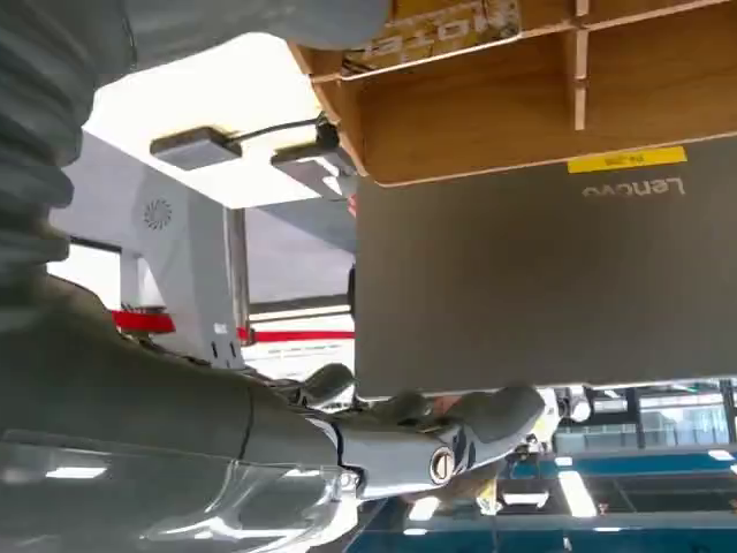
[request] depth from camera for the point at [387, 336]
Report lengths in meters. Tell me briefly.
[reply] Somewhere near 0.299 meters.
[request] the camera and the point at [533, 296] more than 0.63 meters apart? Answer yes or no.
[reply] No
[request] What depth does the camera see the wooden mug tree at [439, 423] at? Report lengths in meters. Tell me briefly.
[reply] I can't see the wooden mug tree here.
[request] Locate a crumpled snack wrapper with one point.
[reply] I don't see the crumpled snack wrapper anywhere in the frame.
